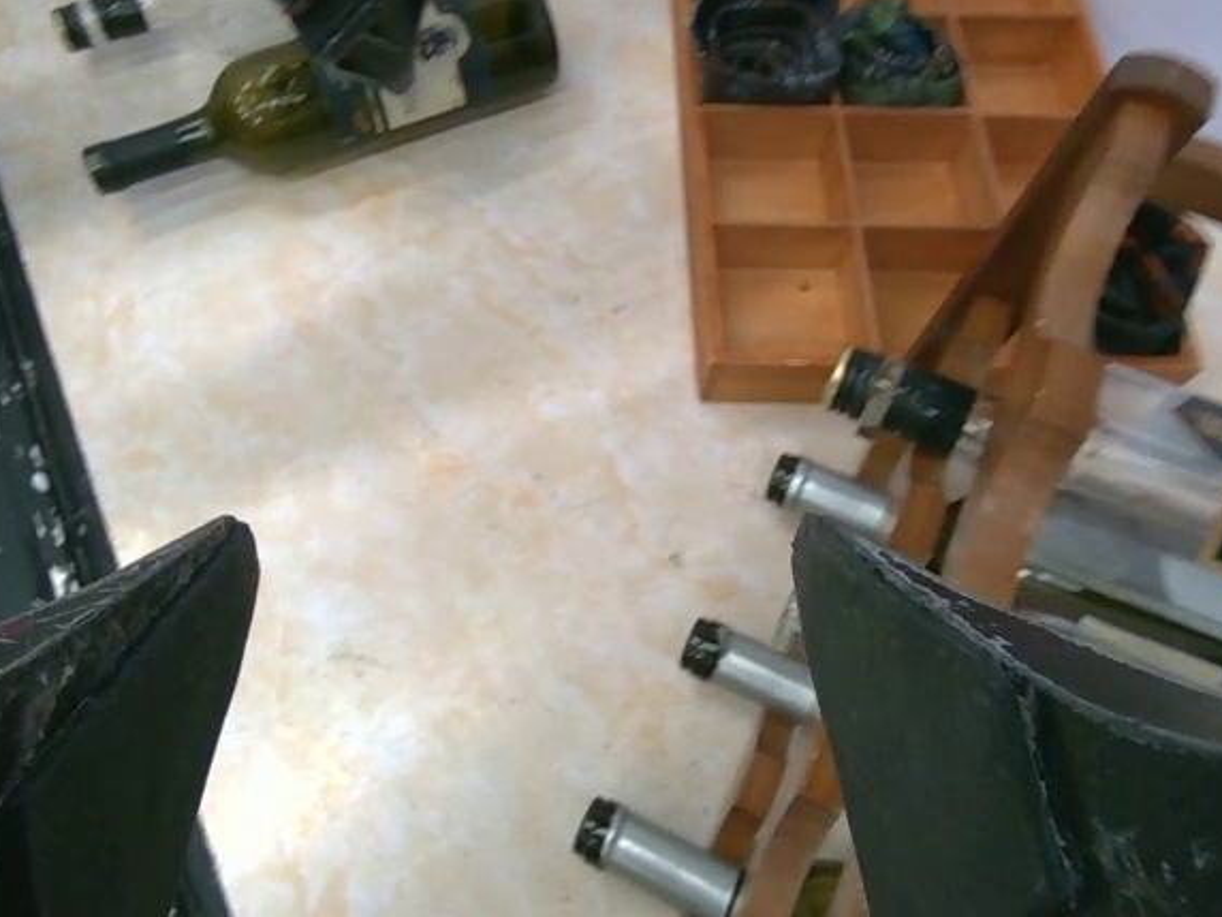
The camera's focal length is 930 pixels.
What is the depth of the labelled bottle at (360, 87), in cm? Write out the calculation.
Real size ≈ 29.4 cm
Endpoints: (89, 173), (552, 27)
Size in the image = √((552 - 89)² + (173 - 27)²) = 485 px
Depth = focal length · real size / size in the image = 930 · 29.4 / 485 = 56.4 cm
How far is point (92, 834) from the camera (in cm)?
9.5
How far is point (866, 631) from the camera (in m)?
0.118
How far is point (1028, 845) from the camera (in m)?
0.079
